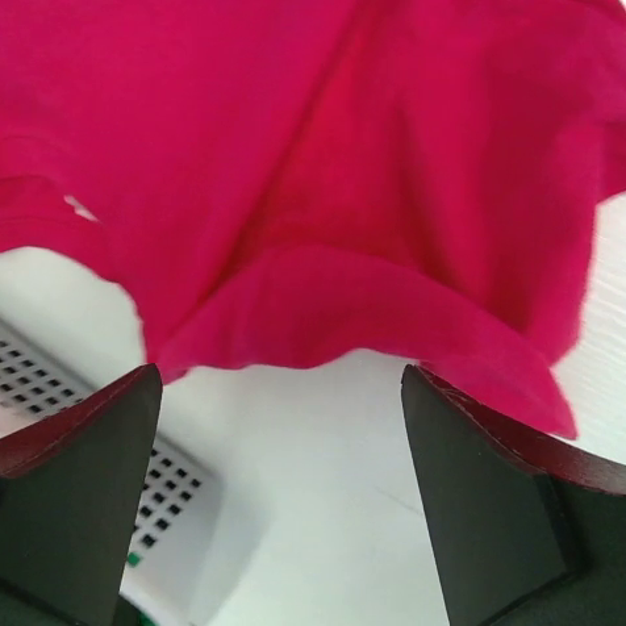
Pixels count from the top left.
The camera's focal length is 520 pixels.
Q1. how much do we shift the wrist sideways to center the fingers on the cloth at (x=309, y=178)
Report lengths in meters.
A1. 0.013 meters right

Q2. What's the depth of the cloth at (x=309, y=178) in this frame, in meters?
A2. about 0.225 meters

